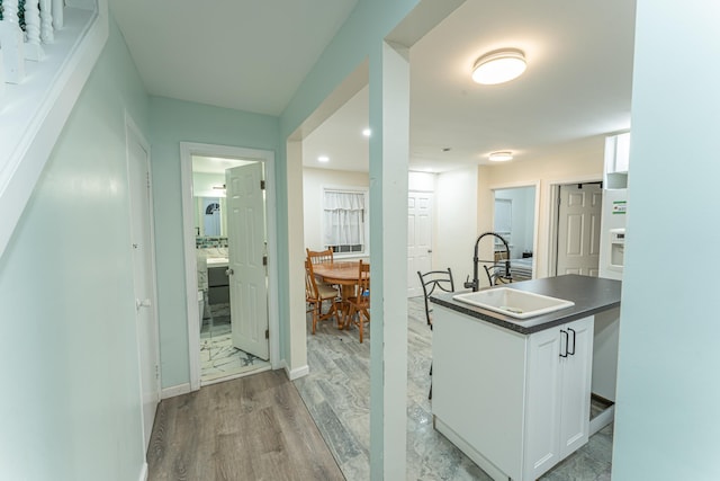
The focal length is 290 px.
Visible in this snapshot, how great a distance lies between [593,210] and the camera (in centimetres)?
443

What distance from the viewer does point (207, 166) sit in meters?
4.63

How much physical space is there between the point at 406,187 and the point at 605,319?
2043 mm

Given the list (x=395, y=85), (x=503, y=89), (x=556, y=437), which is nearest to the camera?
(x=395, y=85)

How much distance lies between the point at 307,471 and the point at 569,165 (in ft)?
15.5

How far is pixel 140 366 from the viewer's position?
171 centimetres

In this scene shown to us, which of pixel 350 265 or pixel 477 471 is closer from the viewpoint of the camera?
pixel 477 471

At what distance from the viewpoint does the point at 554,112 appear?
2.65m

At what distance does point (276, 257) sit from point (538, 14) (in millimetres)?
2518

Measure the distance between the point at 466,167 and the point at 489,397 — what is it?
4357mm

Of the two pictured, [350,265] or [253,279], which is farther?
[350,265]

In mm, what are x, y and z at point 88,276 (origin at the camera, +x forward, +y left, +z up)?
(1042, 991, -131)

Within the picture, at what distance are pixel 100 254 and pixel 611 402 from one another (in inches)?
133

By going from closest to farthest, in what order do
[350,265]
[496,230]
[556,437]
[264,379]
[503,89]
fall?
1. [556,437]
2. [503,89]
3. [264,379]
4. [350,265]
5. [496,230]

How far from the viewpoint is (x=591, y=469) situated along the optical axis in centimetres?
168

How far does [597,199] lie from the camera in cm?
446

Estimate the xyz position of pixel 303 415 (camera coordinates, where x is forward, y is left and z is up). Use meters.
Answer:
(2.17, 0.43, -1.32)

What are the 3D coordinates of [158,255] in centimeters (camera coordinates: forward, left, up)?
(230, 163, -12)

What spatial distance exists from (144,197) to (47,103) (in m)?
1.56

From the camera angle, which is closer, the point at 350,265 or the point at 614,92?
the point at 614,92

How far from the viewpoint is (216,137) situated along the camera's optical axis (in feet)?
8.12

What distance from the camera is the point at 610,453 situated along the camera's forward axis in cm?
183

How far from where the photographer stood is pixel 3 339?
588 mm
